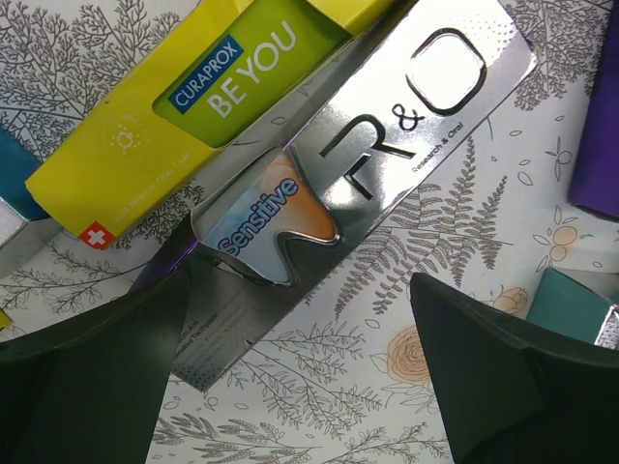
<question>What's the depth of the yellow box seen at (130, 155) in this frame?</question>
<answer>13.4 centimeters.</answer>
<question>How far sideways must you move the gripper to be aligned with the yellow box seen at (130, 155)?</question>
<answer>Left: 6.0 centimeters.</answer>
